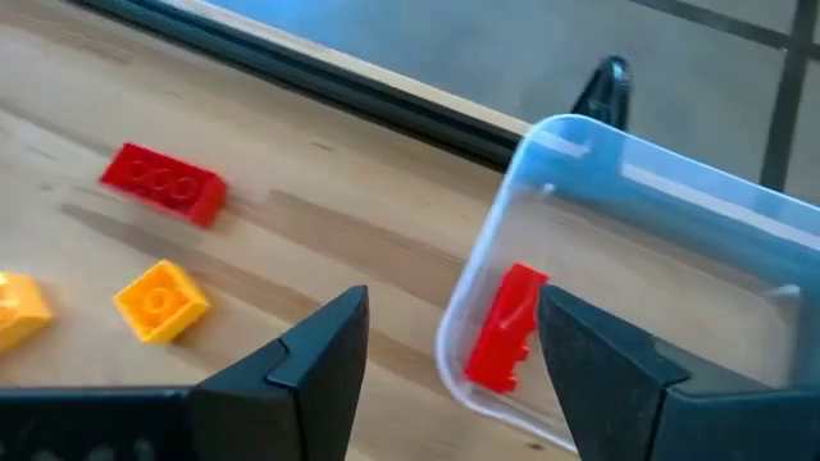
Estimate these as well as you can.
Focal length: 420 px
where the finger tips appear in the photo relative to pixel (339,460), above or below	above
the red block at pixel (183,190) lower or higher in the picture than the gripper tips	higher
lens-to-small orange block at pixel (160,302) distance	0.226 metres
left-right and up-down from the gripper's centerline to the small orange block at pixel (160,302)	left by 0.152 metres / down by 0.060 metres
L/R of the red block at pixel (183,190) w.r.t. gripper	left
